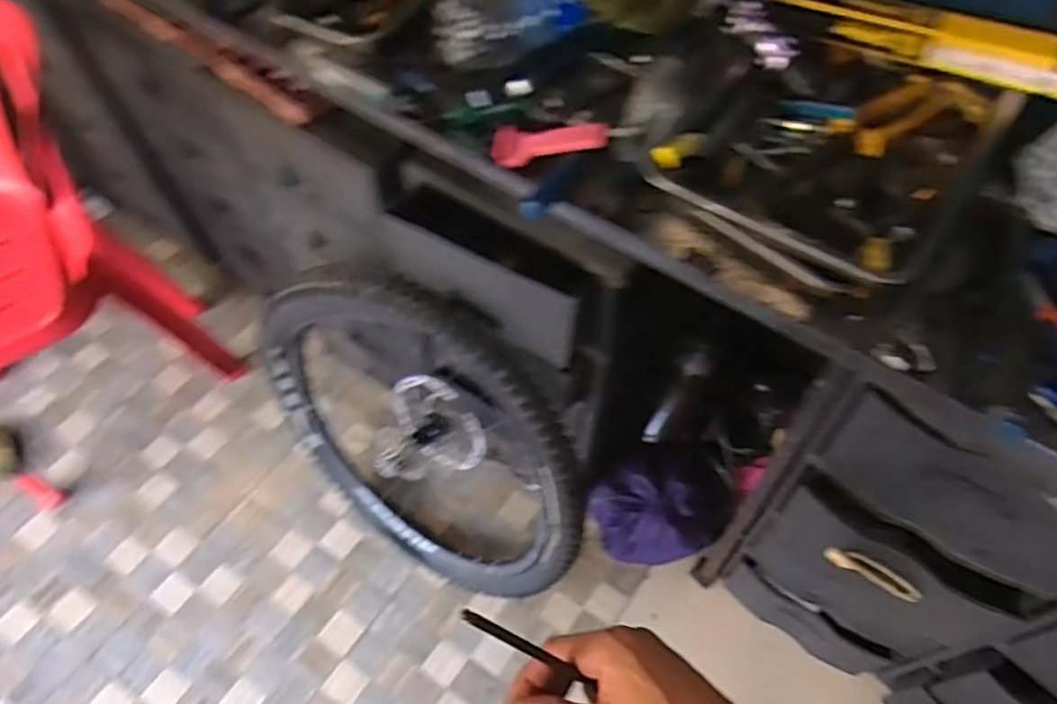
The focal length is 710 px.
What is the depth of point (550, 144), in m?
0.788
